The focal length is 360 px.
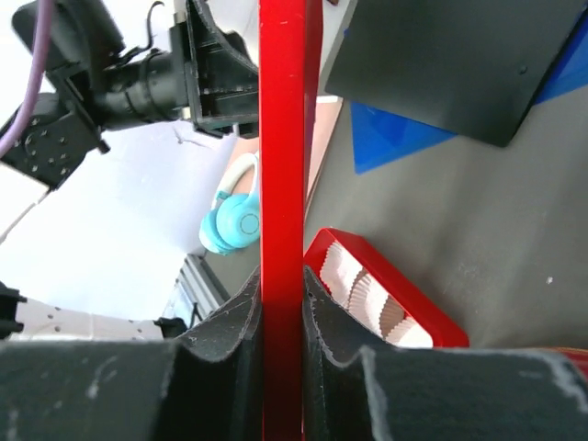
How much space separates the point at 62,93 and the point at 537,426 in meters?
0.370

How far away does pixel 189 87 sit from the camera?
27.9 cm

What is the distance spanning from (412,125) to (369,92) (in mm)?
96

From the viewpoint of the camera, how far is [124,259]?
80.9cm

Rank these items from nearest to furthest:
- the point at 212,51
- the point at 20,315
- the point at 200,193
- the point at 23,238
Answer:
the point at 212,51
the point at 20,315
the point at 23,238
the point at 200,193

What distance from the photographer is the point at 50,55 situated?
28.7cm

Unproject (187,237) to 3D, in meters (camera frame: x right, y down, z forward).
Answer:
(-0.256, 0.034, 0.870)

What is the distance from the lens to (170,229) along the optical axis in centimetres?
83.6

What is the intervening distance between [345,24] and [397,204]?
1.103 feet

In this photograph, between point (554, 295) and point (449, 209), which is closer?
point (554, 295)

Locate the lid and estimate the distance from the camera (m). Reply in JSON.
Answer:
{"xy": [281, 138], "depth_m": 0.100}

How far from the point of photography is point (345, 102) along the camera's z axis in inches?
21.83

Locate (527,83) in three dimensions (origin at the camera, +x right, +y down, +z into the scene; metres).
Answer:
(0.227, -0.136, 0.345)

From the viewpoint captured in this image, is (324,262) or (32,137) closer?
(32,137)

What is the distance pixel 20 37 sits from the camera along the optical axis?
27.6 cm

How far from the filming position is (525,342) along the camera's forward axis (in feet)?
1.028

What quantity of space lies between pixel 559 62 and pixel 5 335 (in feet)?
2.099

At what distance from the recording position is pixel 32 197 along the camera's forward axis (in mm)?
328
